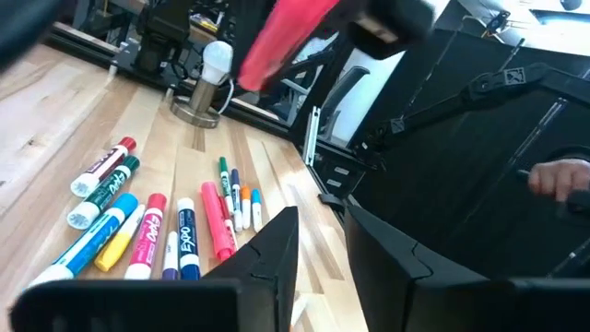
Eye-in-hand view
Input: Tell me how to nudge the arm so it's aiming right at the light blue marker at pixel (x=78, y=254). (in metres)
Output: 0.17 left; 0.08 down
Input: If the end effector travels 0.06 m straight along where it's pointed, does it stop short of the green marker at pixel (x=88, y=208)? Answer yes or no.
Output: yes
Input: How far must the arm move sideways so the gripper is aligned with the green marker at pixel (x=88, y=208), in metres?
Output: 0.19 left
Input: Along the direction of approach, how far does the light blue marker at pixel (x=78, y=254) lie ahead of the tips, in metres? Leave out the unit.
Output: 0.08
